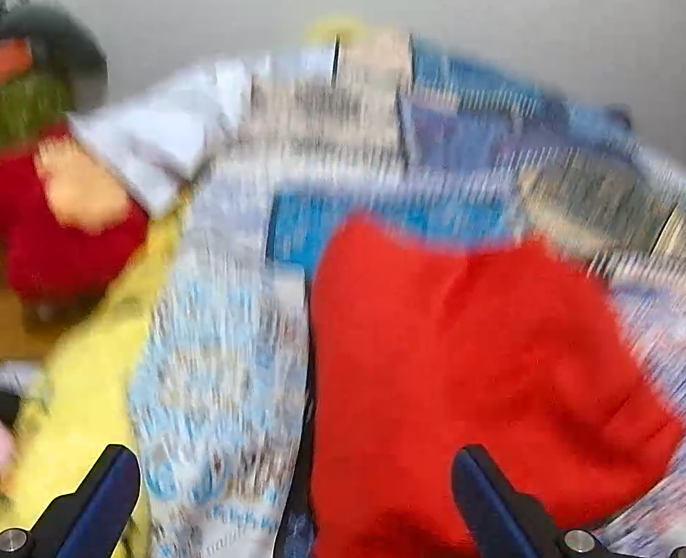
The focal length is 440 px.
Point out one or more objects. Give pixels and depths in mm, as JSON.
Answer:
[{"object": "white wall", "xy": [508, 1], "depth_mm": 1275}, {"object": "yellow cloth", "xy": [79, 387], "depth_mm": 237}, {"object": "blue patchwork bedspread", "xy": [222, 372], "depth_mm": 271}, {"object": "folded red garment", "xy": [473, 401], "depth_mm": 263}, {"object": "red plush toy", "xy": [58, 237], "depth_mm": 387}]

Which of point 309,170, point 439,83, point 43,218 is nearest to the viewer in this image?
point 43,218

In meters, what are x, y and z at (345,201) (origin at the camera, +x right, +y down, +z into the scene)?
(0.004, -0.085, 0.476)

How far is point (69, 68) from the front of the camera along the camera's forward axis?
1.245 metres

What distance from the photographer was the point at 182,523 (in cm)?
20.5

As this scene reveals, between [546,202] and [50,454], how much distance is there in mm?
505

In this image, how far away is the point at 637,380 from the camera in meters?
0.246

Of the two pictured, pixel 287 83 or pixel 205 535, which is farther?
pixel 287 83

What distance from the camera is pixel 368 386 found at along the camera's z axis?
0.250 m

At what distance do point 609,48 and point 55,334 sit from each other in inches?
77.39

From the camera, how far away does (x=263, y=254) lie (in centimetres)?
39.0

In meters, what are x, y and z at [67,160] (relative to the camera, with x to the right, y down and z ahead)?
(-0.323, -0.153, 0.438)

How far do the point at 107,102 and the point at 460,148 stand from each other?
1457 mm

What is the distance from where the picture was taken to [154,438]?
0.224 m

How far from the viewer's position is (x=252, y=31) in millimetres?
1351

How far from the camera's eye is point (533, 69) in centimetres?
145.2

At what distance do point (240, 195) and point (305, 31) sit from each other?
1197mm

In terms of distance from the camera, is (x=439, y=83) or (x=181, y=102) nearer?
(x=181, y=102)
